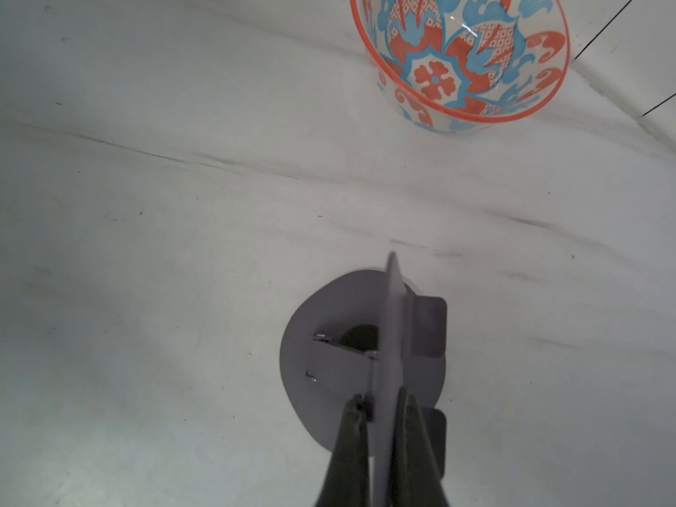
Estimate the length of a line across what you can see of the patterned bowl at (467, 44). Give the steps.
Actual size ≈ 10.7 cm
Opposite edges: (368, 55), (569, 55)
Size in pixels = 569 − 368 = 201 px
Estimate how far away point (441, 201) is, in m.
0.190
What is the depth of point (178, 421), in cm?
13.8
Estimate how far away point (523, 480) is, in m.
0.162
